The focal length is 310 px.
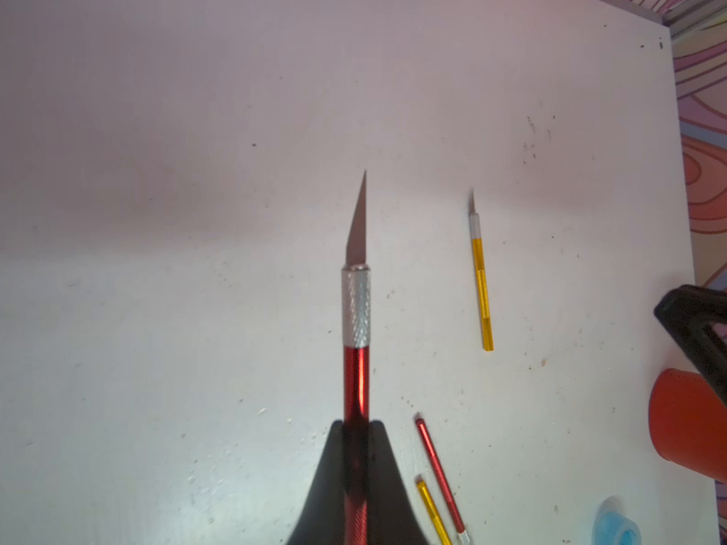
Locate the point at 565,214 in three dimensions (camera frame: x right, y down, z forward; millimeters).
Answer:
(213, -58, 331)

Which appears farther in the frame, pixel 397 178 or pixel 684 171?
pixel 684 171

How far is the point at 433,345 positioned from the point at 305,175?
0.532 feet

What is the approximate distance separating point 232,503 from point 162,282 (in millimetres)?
136

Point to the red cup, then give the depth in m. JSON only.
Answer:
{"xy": [693, 425], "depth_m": 0.345}

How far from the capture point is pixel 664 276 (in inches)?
15.93

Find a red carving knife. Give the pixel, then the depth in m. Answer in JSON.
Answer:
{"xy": [356, 330], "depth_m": 0.089}

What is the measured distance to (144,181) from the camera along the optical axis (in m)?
0.18

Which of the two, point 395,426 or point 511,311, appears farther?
point 511,311

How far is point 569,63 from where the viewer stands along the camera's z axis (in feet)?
1.13

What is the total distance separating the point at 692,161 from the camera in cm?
47.0

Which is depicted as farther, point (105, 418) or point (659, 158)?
point (659, 158)

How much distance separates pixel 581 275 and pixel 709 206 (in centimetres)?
30.9

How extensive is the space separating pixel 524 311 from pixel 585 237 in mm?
121

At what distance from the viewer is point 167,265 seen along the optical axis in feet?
0.59

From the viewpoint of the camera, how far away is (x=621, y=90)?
38.3 cm

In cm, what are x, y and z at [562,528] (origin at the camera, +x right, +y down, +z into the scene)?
(19.5, 23.6, 31.1)

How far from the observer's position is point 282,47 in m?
0.21

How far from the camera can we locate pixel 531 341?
0.993 feet
